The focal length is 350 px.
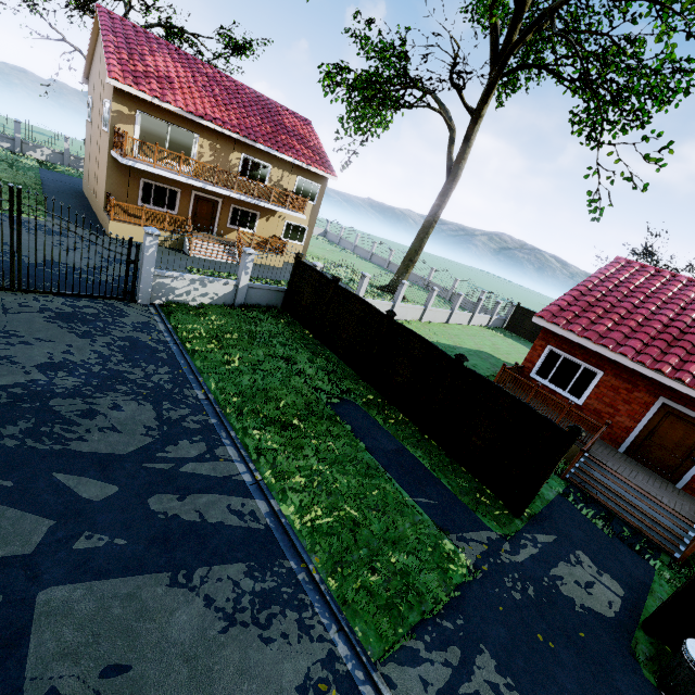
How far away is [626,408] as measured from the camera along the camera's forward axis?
38.2 ft

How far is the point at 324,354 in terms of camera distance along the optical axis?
41.6 feet

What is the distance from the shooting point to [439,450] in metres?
9.60

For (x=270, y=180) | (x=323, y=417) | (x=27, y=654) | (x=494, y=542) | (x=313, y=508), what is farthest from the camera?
(x=270, y=180)

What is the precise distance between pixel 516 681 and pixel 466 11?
37539mm

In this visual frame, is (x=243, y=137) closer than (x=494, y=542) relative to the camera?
No

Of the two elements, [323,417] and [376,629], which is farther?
[323,417]

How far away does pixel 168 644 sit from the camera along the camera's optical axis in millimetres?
4113

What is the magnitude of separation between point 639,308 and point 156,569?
1624cm

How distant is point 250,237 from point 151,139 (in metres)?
8.89

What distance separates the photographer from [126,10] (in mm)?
33719

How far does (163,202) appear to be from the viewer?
64.5ft

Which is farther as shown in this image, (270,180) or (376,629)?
(270,180)

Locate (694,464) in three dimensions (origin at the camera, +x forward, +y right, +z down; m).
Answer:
(10.48, 10.47, 3.52)

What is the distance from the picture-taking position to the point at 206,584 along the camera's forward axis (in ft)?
15.8

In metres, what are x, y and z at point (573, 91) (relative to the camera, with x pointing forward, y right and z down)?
(20.55, 13.39, -15.12)

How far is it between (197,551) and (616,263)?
1849 cm

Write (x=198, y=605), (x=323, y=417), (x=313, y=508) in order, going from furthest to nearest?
(x=323, y=417)
(x=313, y=508)
(x=198, y=605)

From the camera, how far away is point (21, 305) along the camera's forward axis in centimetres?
928

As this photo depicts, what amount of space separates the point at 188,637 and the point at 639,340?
14.2m

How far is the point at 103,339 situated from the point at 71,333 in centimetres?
71

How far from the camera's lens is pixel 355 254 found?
44156mm

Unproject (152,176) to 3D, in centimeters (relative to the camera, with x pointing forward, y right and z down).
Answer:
(1875, -1052, -923)
